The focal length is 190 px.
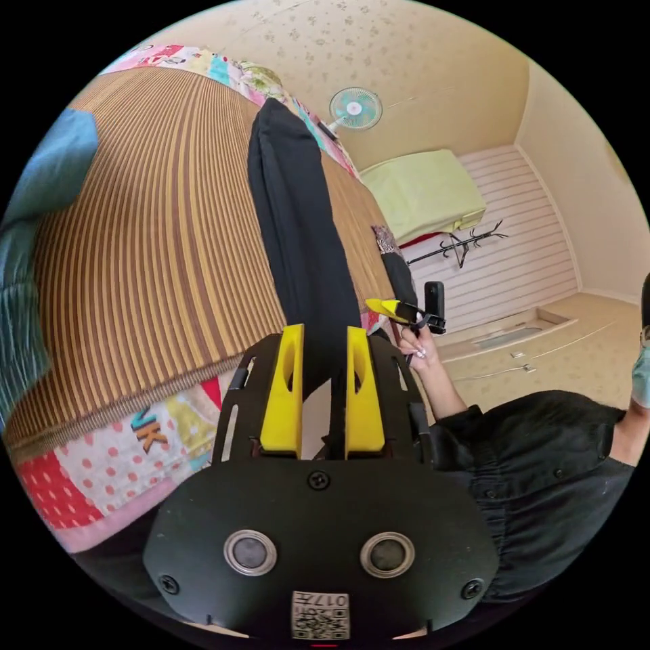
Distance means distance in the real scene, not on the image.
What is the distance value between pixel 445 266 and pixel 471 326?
0.877 metres

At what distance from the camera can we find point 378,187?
68.47 inches

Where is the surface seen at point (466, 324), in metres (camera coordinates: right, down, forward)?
(1.850, -0.114, 2.168)

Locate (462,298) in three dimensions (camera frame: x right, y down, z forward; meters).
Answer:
(1.748, -0.445, 2.110)

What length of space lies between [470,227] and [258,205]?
2.610 meters

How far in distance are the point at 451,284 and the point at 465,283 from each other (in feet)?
0.638

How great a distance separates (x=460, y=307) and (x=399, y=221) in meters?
1.339

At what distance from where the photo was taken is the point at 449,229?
1.798 metres

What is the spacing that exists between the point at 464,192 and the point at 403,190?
707 mm

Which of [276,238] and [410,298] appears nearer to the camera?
[276,238]

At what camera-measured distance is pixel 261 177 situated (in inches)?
10.61

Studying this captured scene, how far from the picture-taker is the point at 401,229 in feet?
6.051

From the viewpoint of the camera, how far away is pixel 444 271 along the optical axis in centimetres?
211.2

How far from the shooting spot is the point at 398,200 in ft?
5.666

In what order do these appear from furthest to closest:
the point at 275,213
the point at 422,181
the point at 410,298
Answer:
the point at 422,181 → the point at 410,298 → the point at 275,213

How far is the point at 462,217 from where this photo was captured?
158.7cm

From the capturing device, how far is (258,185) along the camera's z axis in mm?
267

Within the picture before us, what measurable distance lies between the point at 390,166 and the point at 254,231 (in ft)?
7.565

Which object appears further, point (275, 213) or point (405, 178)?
point (405, 178)

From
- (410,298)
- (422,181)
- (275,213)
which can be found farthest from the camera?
(422,181)

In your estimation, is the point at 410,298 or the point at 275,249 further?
the point at 410,298

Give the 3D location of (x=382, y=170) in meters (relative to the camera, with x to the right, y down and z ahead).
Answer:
(0.605, -1.815, 1.639)

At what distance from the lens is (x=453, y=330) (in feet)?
7.462
